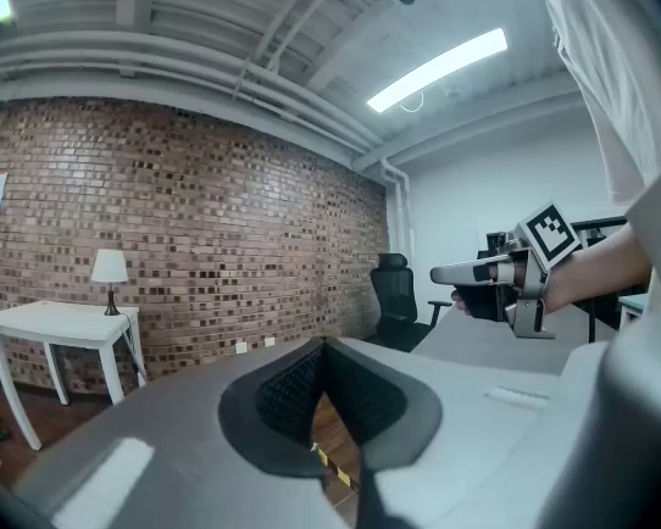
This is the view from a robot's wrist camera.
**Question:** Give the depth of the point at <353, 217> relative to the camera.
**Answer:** 2.29 m

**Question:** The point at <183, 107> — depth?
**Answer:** 0.95 m

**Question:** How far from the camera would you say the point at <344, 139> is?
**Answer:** 1.97 m

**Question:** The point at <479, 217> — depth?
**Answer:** 1.81 m

